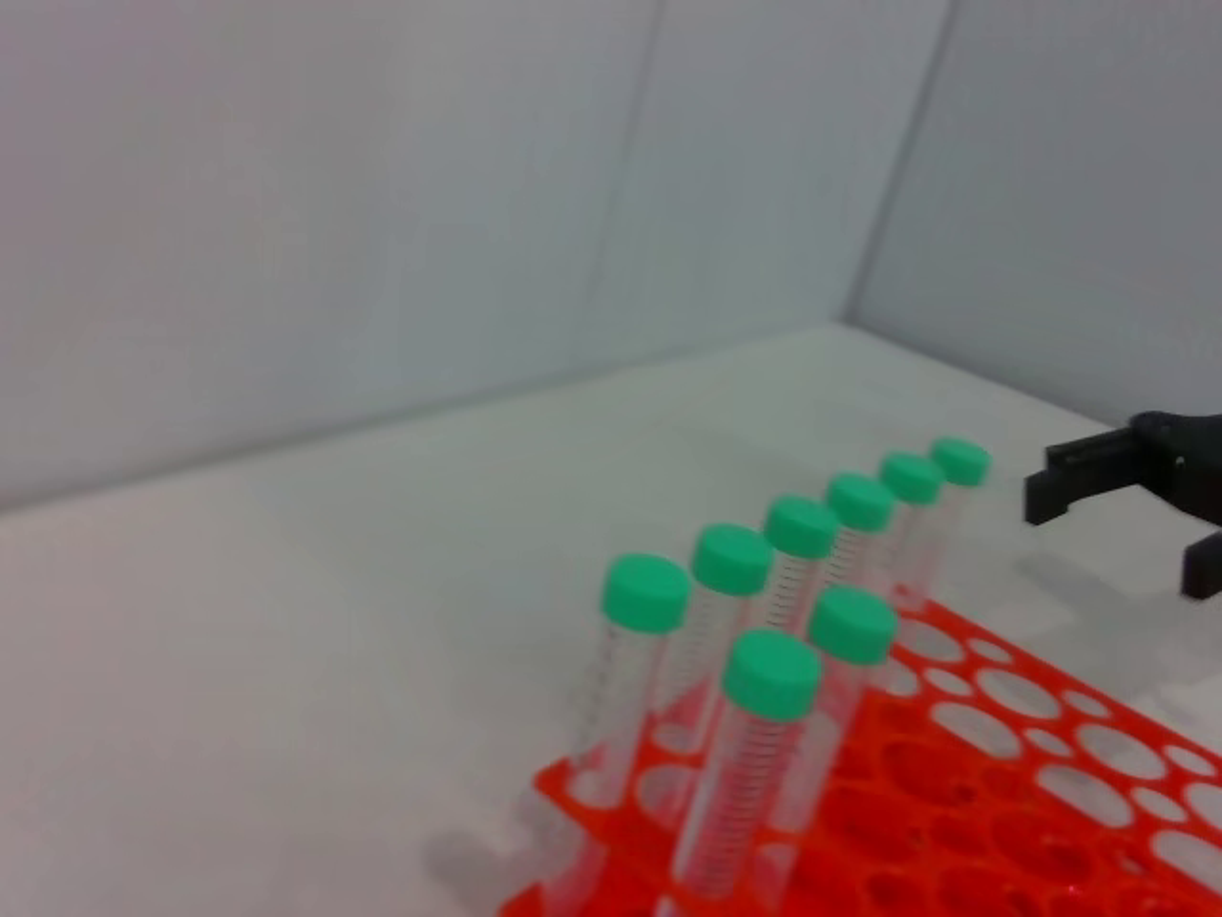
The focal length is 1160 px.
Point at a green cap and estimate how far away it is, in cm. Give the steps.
Pixel: (774, 673)
Edge pixels: (729, 663), (815, 687)
Span in the image = √((815 − 729)² + (687 − 663)²) = 89 px
Real span ≈ 2.0 cm
Distance from the camera = focal length × real span ÷ span in the image = 1160 × 2.0 ÷ 89 = 26.1 cm
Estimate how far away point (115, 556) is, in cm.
44.4
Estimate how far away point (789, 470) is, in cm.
67.3
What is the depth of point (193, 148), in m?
0.46
